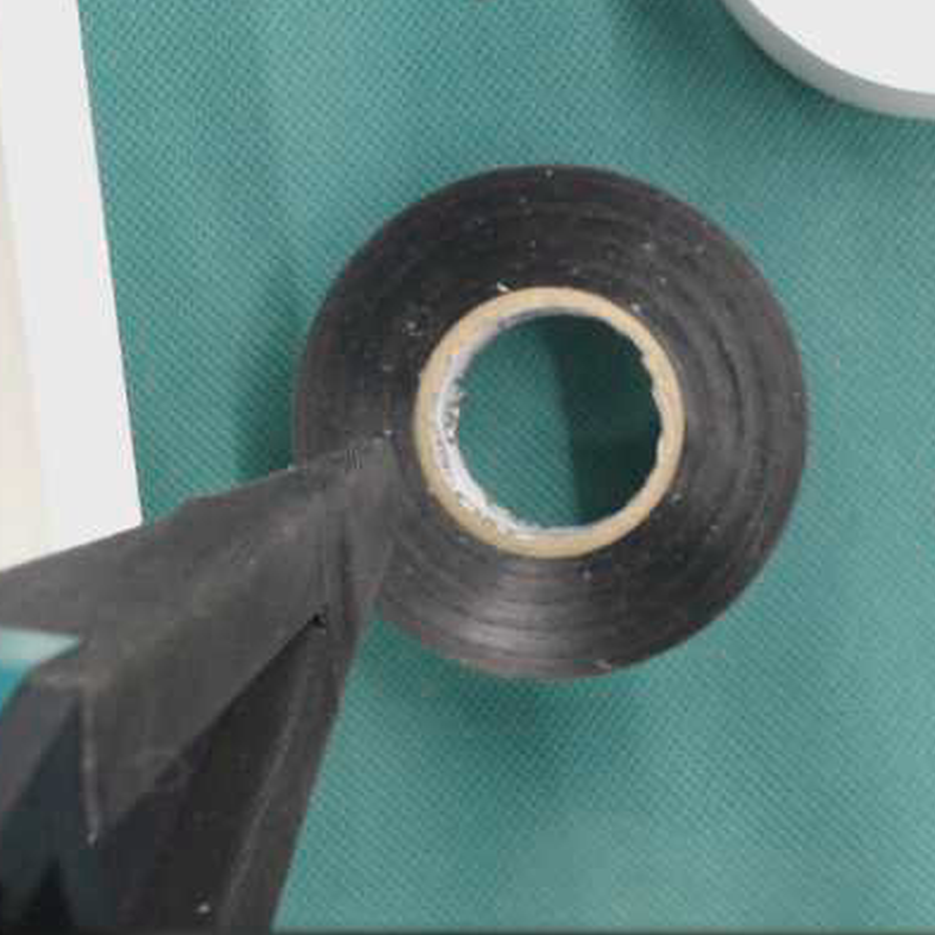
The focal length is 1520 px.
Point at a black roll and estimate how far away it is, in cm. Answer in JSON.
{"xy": [503, 239], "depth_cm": 20.5}
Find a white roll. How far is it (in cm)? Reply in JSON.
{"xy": [895, 13], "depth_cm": 20.4}
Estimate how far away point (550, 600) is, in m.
0.205
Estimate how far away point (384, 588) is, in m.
0.206
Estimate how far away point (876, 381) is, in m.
0.222
